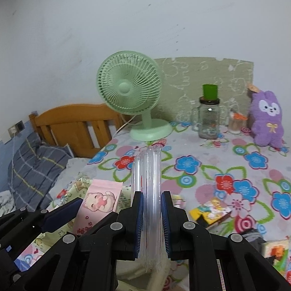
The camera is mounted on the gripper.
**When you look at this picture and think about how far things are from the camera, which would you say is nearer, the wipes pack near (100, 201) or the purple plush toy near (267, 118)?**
The wipes pack.

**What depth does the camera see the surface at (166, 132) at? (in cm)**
Approx. 58.4 cm.

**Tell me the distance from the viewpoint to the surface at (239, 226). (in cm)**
Approx. 22.6 cm.

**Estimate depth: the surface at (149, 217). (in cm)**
Approx. 11.5 cm.

